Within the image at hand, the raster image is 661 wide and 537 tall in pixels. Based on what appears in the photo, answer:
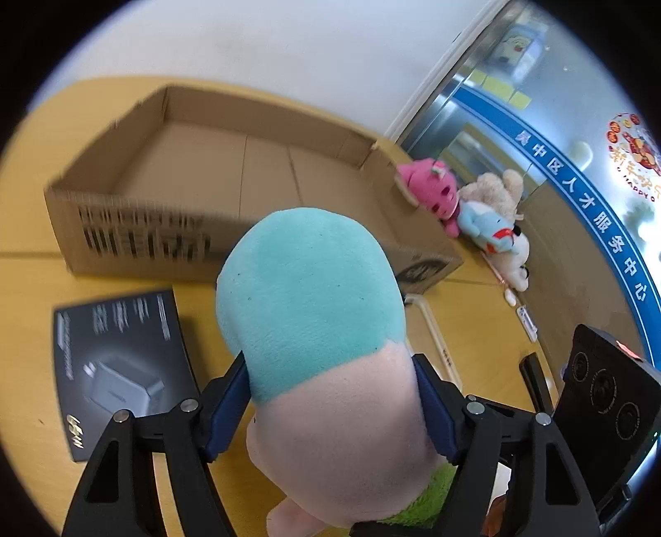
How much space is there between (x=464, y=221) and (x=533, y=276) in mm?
324

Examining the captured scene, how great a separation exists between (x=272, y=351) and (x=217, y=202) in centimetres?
22.8

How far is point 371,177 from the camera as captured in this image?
47.2 cm

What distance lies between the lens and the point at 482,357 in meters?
0.350

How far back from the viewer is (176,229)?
15.3cm

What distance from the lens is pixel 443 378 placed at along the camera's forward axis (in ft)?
0.907

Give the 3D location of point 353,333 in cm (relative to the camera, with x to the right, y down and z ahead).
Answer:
(0.8, 1.9, 9.8)

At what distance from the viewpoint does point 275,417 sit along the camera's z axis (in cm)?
9.0

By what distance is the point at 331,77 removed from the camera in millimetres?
670

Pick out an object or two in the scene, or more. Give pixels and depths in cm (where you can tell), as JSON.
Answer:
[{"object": "wall", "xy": [289, 42]}, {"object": "plush", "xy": [314, 314], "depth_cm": 10.0}, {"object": "box", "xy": [207, 174], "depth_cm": 27.7}]

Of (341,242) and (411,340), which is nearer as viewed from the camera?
(341,242)

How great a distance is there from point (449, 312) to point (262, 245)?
344 millimetres

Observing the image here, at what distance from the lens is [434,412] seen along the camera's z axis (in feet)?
0.262

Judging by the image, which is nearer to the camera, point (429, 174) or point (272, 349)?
point (272, 349)

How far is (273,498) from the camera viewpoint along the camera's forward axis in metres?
0.131

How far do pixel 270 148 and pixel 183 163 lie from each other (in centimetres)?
16.8

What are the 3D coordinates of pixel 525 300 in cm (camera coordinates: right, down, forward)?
(59.4, 4.7, 61.0)

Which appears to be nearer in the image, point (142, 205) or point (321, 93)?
point (142, 205)
